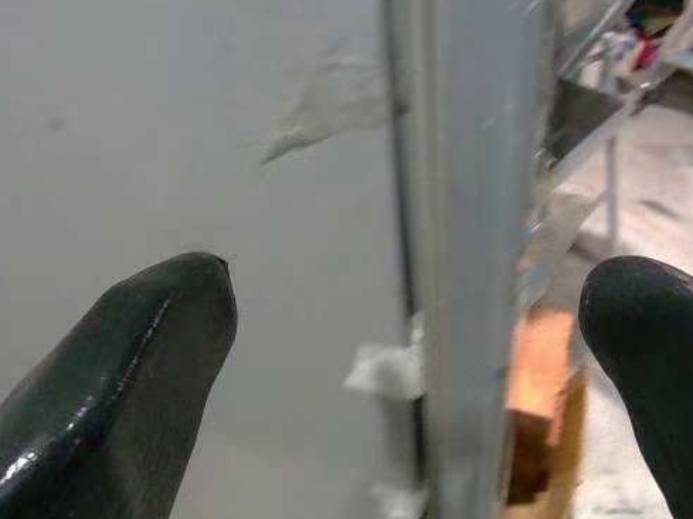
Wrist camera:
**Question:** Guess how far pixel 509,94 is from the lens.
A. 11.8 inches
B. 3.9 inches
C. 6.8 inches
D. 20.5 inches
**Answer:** C

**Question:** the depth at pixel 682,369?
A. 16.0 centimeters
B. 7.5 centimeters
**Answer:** B

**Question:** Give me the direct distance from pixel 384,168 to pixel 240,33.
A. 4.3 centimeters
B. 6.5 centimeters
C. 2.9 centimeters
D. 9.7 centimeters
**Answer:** B

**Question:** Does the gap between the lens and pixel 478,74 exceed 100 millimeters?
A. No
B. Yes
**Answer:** B

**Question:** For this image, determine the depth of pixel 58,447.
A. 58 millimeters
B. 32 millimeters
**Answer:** A

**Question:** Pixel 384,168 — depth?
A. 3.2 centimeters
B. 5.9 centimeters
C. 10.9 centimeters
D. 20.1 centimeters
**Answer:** D

